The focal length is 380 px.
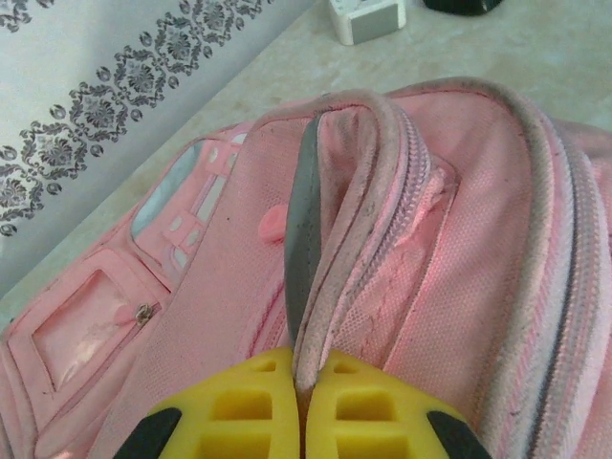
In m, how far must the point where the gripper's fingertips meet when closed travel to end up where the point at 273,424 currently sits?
0.03

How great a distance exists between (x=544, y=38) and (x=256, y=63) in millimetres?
336

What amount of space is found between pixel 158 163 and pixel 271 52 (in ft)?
0.70

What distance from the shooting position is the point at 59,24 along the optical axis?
338mm

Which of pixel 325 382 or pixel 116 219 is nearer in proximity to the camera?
pixel 325 382

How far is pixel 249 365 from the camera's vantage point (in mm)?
81

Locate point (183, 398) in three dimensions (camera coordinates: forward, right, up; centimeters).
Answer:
(6.8, -2.1, -3.0)

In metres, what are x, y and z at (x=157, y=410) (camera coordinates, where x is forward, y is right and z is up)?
(0.064, -0.024, -0.030)

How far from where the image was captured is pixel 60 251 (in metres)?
0.41

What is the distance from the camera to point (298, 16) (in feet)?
1.77

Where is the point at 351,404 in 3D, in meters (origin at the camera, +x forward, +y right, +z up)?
(0.072, 0.010, -0.033)

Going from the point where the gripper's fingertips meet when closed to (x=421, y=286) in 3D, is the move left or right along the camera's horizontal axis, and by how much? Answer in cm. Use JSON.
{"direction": "right", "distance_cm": 3.0}

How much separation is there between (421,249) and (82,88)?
40.1cm

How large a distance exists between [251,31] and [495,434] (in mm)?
531

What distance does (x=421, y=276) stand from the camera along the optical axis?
98 mm

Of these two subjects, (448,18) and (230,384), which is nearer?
(230,384)

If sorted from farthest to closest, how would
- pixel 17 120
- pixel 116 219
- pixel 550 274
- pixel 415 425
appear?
1. pixel 116 219
2. pixel 17 120
3. pixel 550 274
4. pixel 415 425

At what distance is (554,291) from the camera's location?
0.09m

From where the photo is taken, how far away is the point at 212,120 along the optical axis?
460mm

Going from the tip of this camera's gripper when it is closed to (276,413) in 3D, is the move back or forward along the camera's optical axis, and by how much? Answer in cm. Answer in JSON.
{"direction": "back", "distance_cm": 3.0}

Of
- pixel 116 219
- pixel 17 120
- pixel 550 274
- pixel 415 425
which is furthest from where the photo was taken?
pixel 116 219

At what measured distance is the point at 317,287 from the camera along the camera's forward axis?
0.259ft

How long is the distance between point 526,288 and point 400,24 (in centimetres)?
46.6

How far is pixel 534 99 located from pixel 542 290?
0.36 meters

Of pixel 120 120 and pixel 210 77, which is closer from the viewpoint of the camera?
pixel 120 120

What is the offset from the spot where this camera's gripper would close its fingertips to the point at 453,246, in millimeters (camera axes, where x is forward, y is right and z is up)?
(6, 40, 31)

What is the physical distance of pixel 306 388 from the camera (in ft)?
0.23
